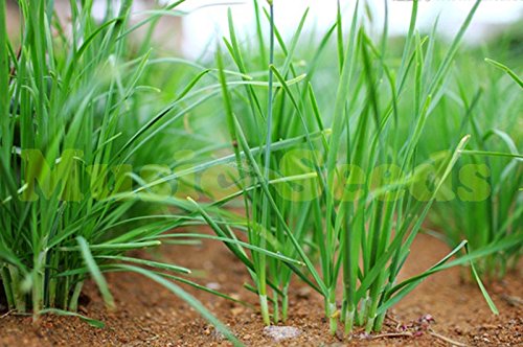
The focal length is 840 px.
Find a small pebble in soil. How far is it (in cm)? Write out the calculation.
Location: (281, 332)
Endpoints: (264, 332), (300, 332)
Size in the image = 300 - 264 = 36 px
True size ~ 2.2 cm
Depth = focal length * true size / size in the image = 840 * 2.2 / 36 = 51.3 cm
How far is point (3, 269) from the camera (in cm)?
49.6
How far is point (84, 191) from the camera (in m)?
0.499
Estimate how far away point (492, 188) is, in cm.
61.6
